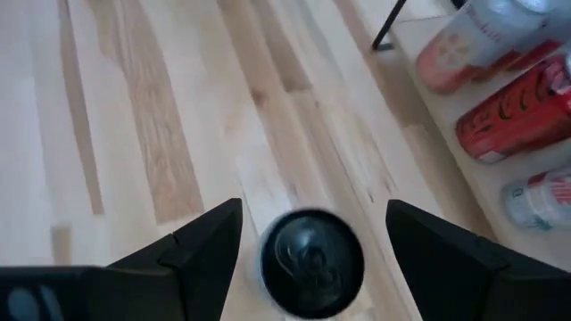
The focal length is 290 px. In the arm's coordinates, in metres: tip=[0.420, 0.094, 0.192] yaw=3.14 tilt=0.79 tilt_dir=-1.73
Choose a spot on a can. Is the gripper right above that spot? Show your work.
Can: at (311, 262)
Going straight down, the gripper lands at: (295, 233)
Offset right in the image ≈ 0.008 m
Offset up in the image ≈ -0.014 m
Image right, in the arm's axes = (cos(yaw), sin(yaw)) = (cos(3.14), sin(3.14)) = (-1.000, 0.002)
Image up, in the arm's axes = (-sin(yaw), cos(yaw)) = (-0.002, -1.000)
Move = offset right × image right + offset up × image up = 0.008 × (-1.000, 0.002) + (-0.014) × (-0.002, -1.000) = (-0.008, 0.014) m
Goal = tip + move = (0.420, 0.094) + (-0.008, 0.014) = (0.412, 0.108) m
Distance to move = √((-0.008)² + 0.014²) = 0.016 m
Lined up (within 0.02 m)? 0.016 < 0.02, so yes
